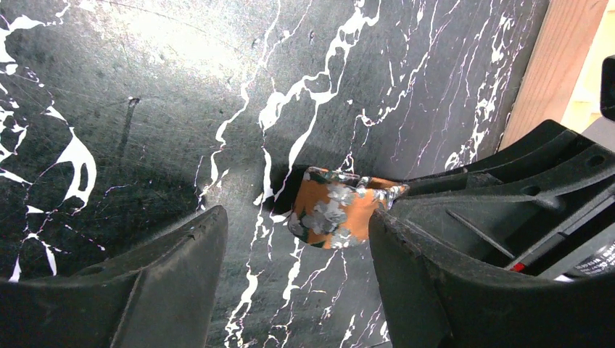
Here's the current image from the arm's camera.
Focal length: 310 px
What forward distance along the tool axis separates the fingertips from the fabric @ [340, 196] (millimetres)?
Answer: About 16 millimetres.
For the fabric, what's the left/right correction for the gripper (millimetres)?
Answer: Right 23 millimetres.
